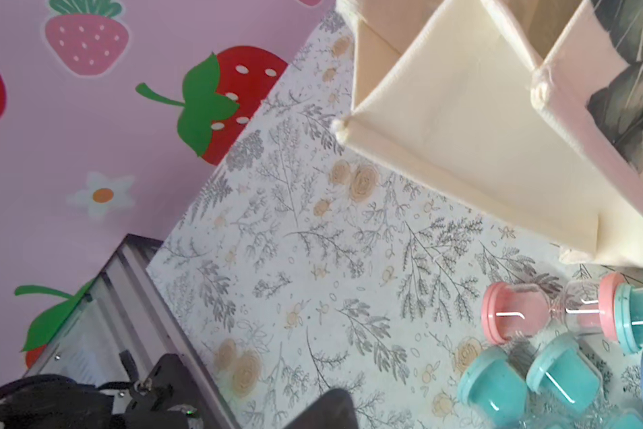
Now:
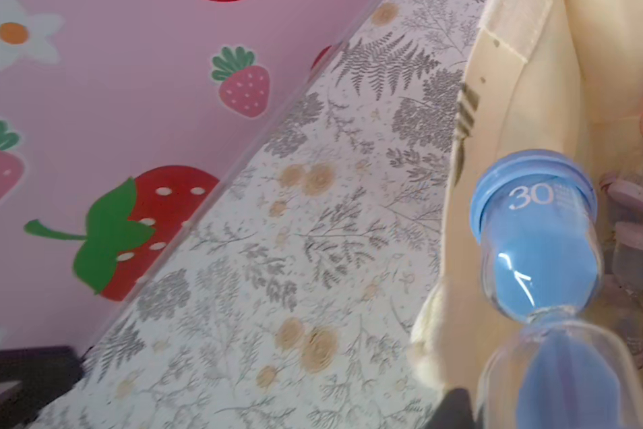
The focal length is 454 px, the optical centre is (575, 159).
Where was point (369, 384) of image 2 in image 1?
[402, 208]
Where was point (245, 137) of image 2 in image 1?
[306, 25]
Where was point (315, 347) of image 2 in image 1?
[359, 182]
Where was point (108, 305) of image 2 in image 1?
[208, 168]
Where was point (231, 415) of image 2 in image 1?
[295, 238]
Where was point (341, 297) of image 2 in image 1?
hidden
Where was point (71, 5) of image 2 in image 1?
out of view
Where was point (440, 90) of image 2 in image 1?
out of view
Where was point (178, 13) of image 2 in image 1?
out of view
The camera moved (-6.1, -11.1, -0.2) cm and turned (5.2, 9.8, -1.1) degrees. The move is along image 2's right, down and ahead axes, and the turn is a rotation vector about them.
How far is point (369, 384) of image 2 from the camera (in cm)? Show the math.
Same point in image 1: (402, 208)
Lens distortion: small, but non-square pixels can throw off triangulation
Depth ≈ 41.5 cm
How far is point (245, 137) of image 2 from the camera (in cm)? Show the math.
Same point in image 1: (306, 25)
Lens distortion: small, but non-square pixels can throw off triangulation
Depth ≈ 62.3 cm
